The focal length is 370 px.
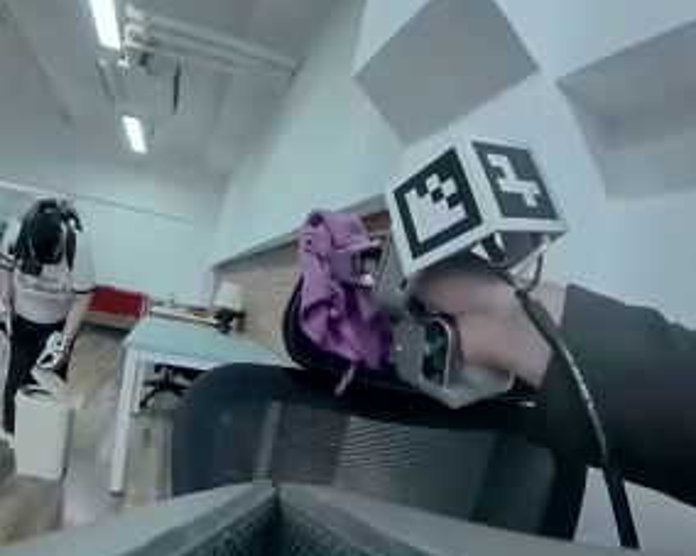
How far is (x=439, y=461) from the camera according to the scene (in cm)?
44.9

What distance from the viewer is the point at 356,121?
4.668 feet

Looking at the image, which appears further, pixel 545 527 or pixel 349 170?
pixel 349 170

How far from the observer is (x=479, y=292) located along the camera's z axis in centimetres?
22.8

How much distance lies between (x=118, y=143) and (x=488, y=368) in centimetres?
549.1

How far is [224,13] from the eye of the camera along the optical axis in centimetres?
250.5

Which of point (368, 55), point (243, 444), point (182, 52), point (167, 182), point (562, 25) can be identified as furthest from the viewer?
point (167, 182)

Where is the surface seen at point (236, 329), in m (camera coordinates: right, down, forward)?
(-0.949, 0.442, 3.021)

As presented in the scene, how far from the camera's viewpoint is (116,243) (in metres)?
4.39

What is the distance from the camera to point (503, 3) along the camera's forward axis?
530 millimetres

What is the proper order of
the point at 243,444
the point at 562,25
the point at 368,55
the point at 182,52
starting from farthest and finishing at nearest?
the point at 182,52, the point at 368,55, the point at 562,25, the point at 243,444

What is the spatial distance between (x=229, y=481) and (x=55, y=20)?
164.77 inches

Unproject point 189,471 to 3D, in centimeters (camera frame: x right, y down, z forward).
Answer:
(-15.4, 19.8, 31.8)

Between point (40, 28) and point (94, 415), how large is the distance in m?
3.69

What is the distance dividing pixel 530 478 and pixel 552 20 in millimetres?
740

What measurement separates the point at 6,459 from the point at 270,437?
2.09m

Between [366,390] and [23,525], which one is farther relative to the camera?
[23,525]

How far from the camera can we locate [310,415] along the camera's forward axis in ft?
1.30

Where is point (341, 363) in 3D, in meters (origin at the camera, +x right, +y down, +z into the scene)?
(-0.005, 0.092, 0.388)

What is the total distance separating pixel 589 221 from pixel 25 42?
4.76m

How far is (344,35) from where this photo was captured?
181.0 centimetres

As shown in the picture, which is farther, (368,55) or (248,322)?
(248,322)

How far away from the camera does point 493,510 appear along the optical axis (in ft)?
1.48
